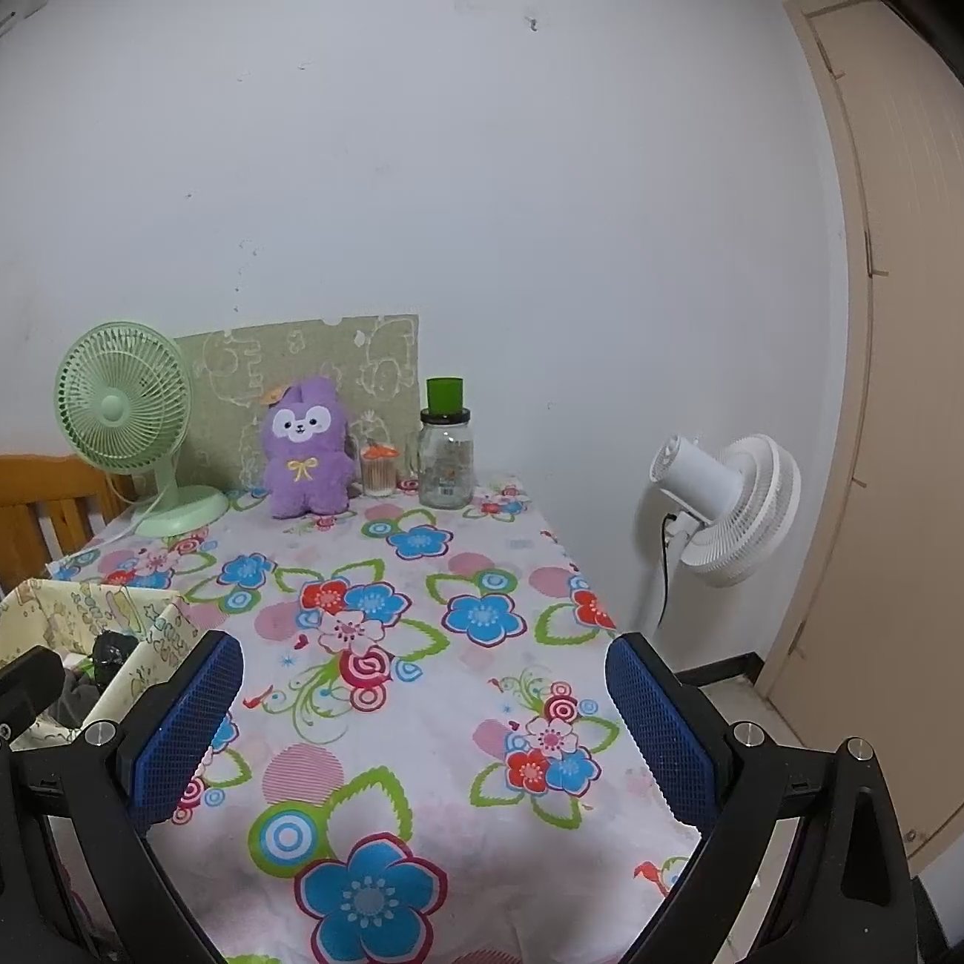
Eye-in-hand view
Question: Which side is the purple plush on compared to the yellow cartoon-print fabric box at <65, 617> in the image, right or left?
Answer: Right

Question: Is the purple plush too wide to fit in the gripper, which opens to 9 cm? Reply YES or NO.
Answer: YES

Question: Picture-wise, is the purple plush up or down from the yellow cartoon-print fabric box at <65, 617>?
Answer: Up

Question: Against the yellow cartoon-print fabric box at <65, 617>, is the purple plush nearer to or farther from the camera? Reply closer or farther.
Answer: Farther

